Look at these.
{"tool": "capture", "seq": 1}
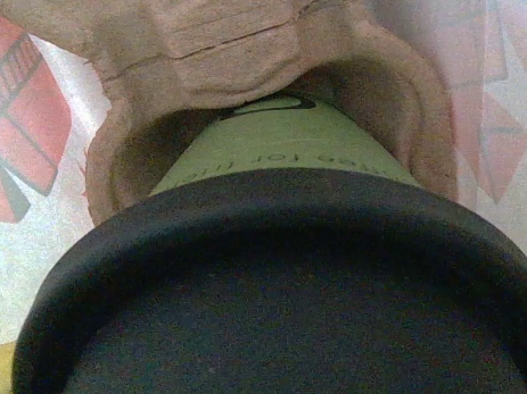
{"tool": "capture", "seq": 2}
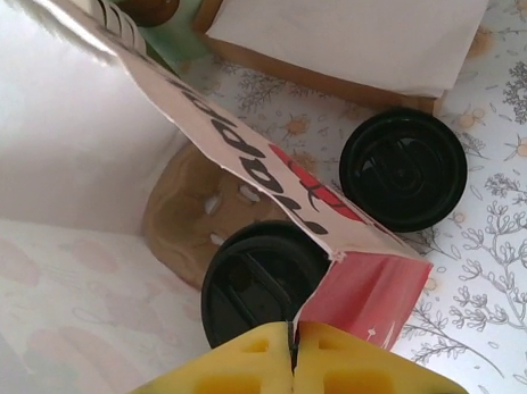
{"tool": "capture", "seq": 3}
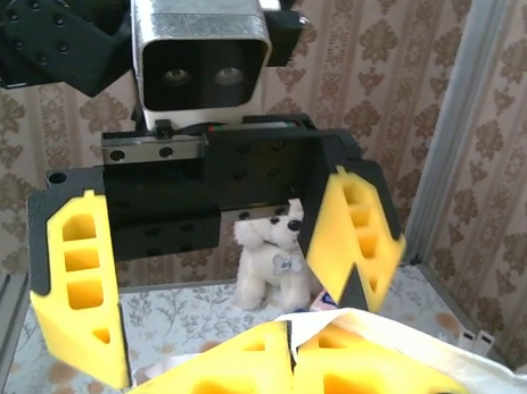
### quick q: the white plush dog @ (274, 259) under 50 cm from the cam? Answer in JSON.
{"value": false}

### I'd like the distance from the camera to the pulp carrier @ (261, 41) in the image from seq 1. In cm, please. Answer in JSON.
{"value_cm": 11.4}

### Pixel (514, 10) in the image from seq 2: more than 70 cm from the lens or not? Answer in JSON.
{"value": false}

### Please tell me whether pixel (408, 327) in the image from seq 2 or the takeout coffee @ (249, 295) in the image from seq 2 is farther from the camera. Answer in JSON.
{"value": "pixel (408, 327) in the image from seq 2"}

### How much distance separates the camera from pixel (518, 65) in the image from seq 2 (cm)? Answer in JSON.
{"value_cm": 33.0}

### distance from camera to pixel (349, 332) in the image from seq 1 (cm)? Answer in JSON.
{"value_cm": 4.9}

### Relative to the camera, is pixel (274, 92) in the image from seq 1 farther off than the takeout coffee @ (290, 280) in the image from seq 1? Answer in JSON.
{"value": true}

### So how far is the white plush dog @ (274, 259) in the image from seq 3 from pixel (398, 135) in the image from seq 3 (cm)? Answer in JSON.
{"value_cm": 32.6}

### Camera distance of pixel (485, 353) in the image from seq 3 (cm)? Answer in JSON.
{"value_cm": 44.4}

